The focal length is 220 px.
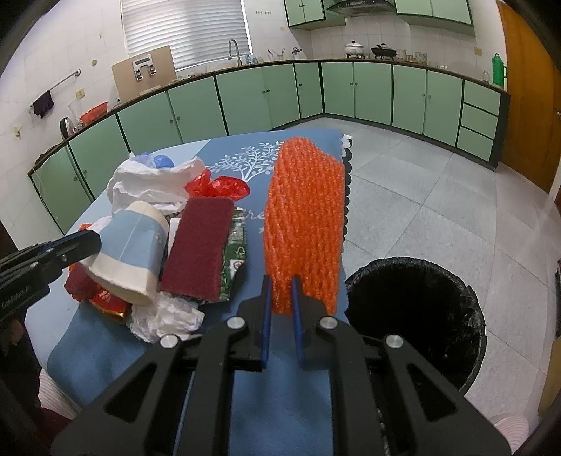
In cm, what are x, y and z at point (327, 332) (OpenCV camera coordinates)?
(1.7, 3.8, 7.3)

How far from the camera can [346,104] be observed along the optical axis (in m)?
2.103

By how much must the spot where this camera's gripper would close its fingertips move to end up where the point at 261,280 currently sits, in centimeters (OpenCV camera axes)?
(-1.8, 0.6, 4.9)

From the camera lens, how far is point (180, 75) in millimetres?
1447

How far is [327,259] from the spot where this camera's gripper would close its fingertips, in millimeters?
33

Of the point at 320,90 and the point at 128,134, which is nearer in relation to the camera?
the point at 128,134

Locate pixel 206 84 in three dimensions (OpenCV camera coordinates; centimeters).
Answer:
(-62.6, -121.2, 141.8)

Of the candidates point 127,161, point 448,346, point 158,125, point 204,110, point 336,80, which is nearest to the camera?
point 127,161

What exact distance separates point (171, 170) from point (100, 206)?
349 mm

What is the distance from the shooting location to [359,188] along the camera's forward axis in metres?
1.148

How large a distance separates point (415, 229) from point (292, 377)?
0.968 meters

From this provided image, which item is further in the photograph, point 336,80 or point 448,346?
point 336,80

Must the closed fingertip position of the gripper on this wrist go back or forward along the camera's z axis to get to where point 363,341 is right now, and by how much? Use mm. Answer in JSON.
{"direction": "back", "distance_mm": 57}

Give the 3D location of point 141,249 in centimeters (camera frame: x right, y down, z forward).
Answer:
(-10.4, 1.5, 13.5)

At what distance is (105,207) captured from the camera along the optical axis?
1.158ft

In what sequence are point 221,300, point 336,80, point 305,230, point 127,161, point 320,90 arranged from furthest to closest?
1. point 320,90
2. point 336,80
3. point 127,161
4. point 221,300
5. point 305,230

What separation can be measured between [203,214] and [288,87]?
2307mm

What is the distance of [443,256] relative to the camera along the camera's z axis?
2.346ft

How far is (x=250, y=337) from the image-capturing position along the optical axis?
0.074 metres

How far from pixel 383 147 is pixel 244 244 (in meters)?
1.761

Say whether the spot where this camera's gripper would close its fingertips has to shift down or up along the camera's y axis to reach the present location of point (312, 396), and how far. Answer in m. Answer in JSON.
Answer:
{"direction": "down", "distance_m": 0.068}

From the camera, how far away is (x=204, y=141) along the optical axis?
519mm

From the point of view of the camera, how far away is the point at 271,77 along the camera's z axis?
5.695 feet

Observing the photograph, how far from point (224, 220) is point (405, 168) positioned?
4.838 feet

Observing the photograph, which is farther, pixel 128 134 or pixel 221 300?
pixel 128 134

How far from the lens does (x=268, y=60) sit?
6.734 feet

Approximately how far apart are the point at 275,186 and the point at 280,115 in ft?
7.316
